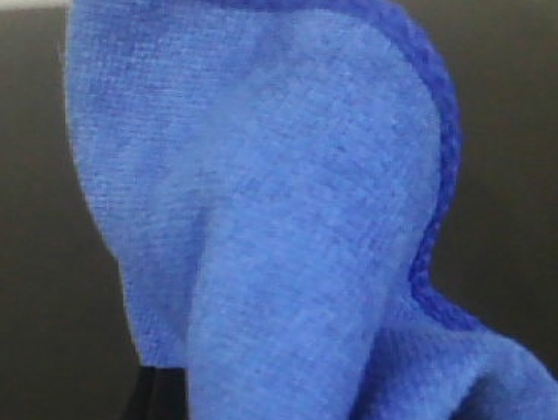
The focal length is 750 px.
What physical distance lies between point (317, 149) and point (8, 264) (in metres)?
0.421

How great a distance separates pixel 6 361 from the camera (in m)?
0.418

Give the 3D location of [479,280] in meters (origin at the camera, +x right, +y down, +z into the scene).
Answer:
(0.124, 0.044, 0.467)

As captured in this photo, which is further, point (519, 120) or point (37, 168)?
point (519, 120)

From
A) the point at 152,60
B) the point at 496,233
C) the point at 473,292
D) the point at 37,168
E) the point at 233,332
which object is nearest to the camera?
the point at 233,332

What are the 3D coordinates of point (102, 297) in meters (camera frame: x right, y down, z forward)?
(-0.107, 0.053, 0.456)

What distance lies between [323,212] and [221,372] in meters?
0.024

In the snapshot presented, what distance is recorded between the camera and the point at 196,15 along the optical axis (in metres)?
0.107

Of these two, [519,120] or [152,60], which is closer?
[152,60]

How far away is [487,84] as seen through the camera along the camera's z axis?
2.115ft

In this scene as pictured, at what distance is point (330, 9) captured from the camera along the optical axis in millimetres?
106

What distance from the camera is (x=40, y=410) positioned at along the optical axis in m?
0.394

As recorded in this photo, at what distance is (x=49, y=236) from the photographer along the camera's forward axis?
0.498 meters

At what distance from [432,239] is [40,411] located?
1.084 ft

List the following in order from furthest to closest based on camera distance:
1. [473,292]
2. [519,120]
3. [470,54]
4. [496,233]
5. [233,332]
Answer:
[470,54] > [519,120] > [496,233] > [473,292] > [233,332]

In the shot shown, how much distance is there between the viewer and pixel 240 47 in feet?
0.355

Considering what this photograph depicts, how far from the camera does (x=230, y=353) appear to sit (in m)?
0.088

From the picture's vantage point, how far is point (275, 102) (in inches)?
4.03

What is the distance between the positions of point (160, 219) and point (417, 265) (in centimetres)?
3.8

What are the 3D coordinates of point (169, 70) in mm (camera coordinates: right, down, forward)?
(-16, -20, 110)

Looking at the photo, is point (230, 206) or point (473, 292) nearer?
point (230, 206)

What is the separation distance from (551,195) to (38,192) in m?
0.361

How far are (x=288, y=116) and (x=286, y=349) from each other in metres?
0.032
